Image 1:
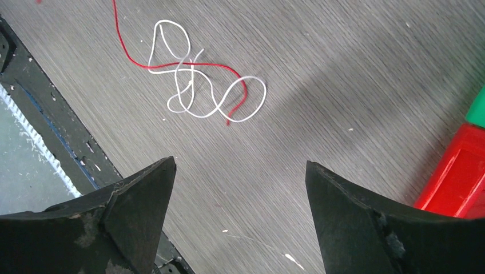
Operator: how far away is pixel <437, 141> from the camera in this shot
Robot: 19.9 centimeters
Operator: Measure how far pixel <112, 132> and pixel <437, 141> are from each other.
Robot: 37.3 centimeters
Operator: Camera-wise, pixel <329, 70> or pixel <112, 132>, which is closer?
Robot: Pixel <329, 70>
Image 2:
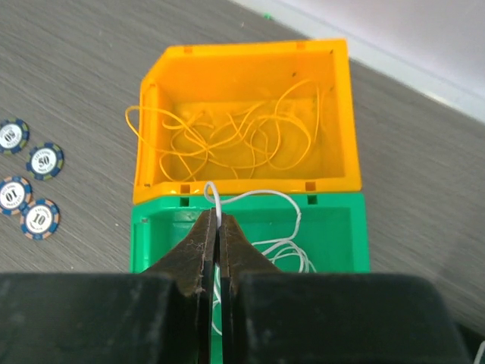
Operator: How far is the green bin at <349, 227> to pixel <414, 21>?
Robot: 20.9 centimeters
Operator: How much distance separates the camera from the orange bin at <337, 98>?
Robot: 24.4 centimeters
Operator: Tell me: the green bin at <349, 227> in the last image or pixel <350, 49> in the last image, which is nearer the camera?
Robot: The green bin at <349, 227> in the last image
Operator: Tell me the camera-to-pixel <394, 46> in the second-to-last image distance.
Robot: 19.4 centimeters
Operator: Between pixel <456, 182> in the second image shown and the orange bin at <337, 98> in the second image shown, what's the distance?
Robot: 15.3 centimeters
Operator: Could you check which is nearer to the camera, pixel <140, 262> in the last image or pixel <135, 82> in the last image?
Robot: Pixel <140, 262> in the last image
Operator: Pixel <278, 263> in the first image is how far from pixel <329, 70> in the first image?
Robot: 22.4 centimeters
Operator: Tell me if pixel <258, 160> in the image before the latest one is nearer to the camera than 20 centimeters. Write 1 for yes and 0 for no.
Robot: 0
